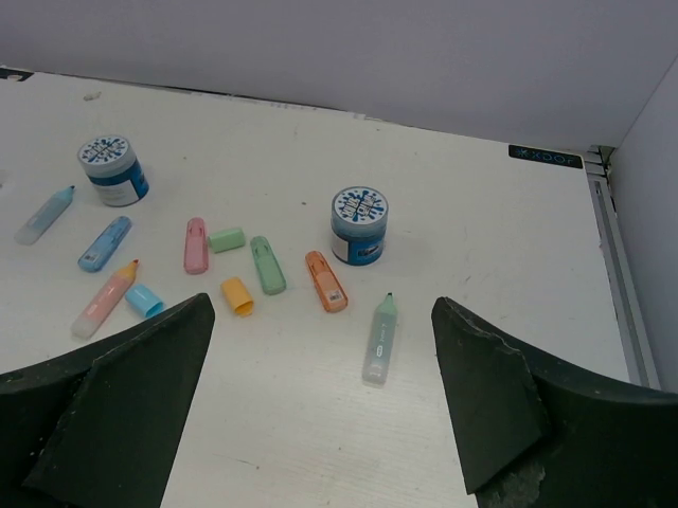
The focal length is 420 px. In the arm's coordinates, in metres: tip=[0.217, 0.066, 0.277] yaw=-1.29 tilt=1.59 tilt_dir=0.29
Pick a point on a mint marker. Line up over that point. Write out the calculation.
Mint marker: pixel (379, 346)
Going straight down, the gripper lands at: (331, 481)
Offset right in the picture ~ 0.045 m
Offset up in the picture ~ 0.120 m
Picture right, in the arm's axes = (cos(yaw), sin(yaw)) = (cos(-1.29), sin(-1.29)) = (0.277, -0.961)
Picture up, in the arm's axes = (-sin(yaw), cos(yaw)) = (0.961, 0.277)
Move = offset right * picture right + offset up * picture up = 0.045 * (0.277, -0.961) + 0.120 * (0.961, 0.277) = (0.128, -0.010) m
New position = tip + move = (0.217, 0.066) + (0.128, -0.010) = (0.345, 0.056) m
Length of the move = sqrt(0.128**2 + (-0.010)**2) = 0.128 m
Lined up before moving (within 0.02 m)? 0.128 >= 0.02, so no
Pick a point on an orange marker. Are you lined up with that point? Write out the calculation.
Orange marker: pixel (331, 291)
Going straight down, the gripper lands at: (331, 481)
Offset right in the picture ~ -0.005 m
Offset up in the picture ~ 0.186 m
Picture right, in the arm's axes = (cos(yaw), sin(yaw)) = (cos(-1.29), sin(-1.29)) = (0.277, -0.961)
Picture up, in the arm's axes = (-sin(yaw), cos(yaw)) = (0.961, 0.277)
Move = offset right * picture right + offset up * picture up = -0.005 * (0.277, -0.961) + 0.186 * (0.961, 0.277) = (0.177, 0.056) m
New position = tip + move = (0.217, 0.066) + (0.177, 0.056) = (0.394, 0.122) m
Length of the move = sqrt(0.177**2 + 0.056**2) = 0.186 m
Lined up (within 0.02 m)? 0.186 >= 0.02, so no
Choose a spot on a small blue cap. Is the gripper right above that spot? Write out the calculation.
Small blue cap: pixel (142, 298)
Going straight down, the gripper lands at: (331, 481)
Offset right in the picture ~ -0.207 m
Offset up in the picture ~ 0.169 m
Picture right, in the arm's axes = (cos(yaw), sin(yaw)) = (cos(-1.29), sin(-1.29)) = (0.277, -0.961)
Picture up, in the arm's axes = (-sin(yaw), cos(yaw)) = (0.961, 0.277)
Move = offset right * picture right + offset up * picture up = -0.207 * (0.277, -0.961) + 0.169 * (0.961, 0.277) = (0.105, 0.246) m
New position = tip + move = (0.217, 0.066) + (0.105, 0.246) = (0.322, 0.312) m
Length of the move = sqrt(0.105**2 + 0.246**2) = 0.267 m
Lined up (within 0.02 m)? 0.267 >= 0.02, so no
